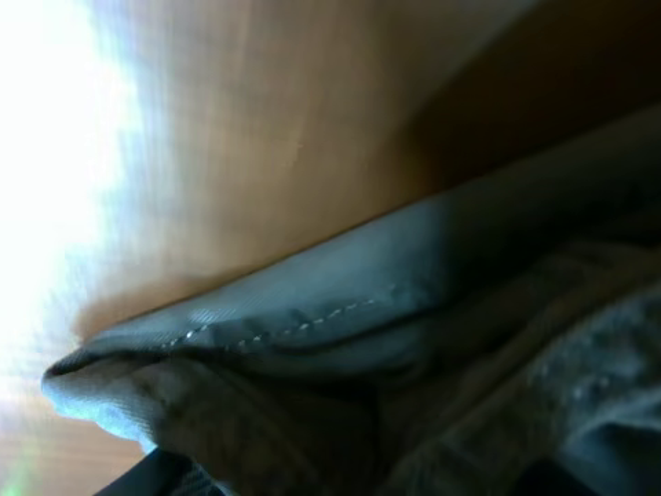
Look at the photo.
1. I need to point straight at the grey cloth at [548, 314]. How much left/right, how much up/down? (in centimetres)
3.6 cm right and 2.7 cm up.
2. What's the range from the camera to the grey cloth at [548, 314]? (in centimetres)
It's about 7.8 cm away.
